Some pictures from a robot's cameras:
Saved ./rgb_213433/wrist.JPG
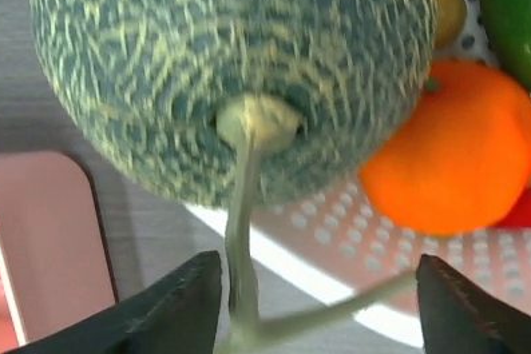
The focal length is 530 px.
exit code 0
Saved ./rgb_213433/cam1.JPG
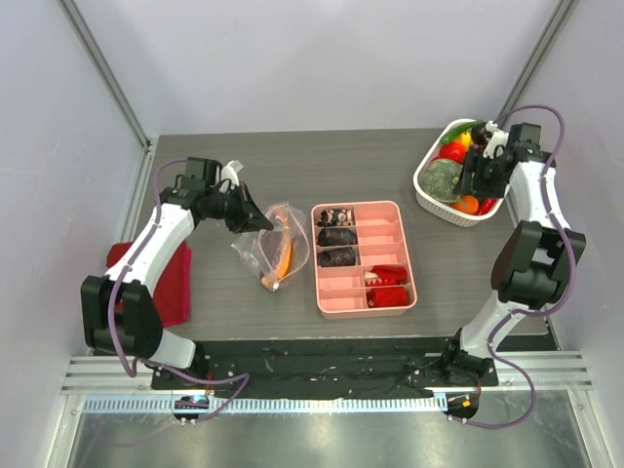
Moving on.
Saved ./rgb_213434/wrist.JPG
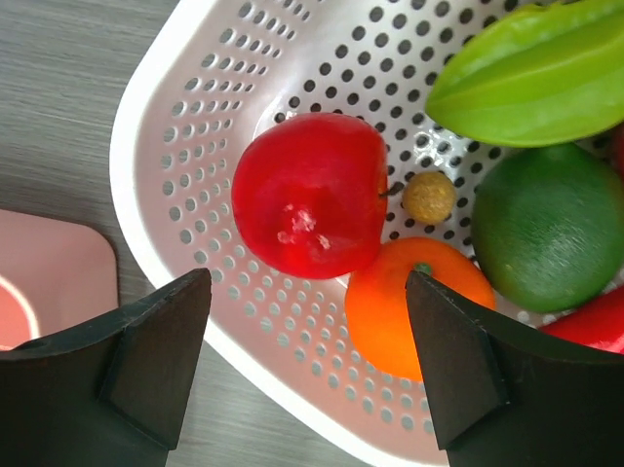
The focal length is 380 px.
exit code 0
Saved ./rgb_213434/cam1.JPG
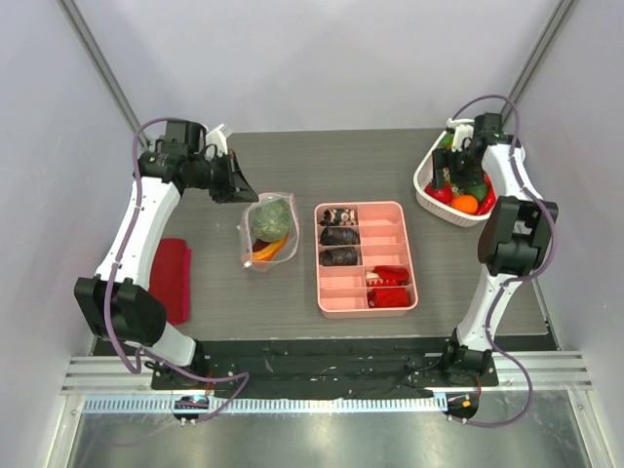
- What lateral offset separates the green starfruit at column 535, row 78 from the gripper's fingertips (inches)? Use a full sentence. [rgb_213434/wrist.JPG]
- The side-to-side move that centers the gripper on the green starfruit at column 535, row 78 is 3.6in right.
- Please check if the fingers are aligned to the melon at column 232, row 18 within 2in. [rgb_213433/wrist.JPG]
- Nope
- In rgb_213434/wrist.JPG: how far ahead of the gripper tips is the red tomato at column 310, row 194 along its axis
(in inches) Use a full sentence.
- The approach-axis offset between the TCP and the red tomato at column 310, row 194 is 1.0in.
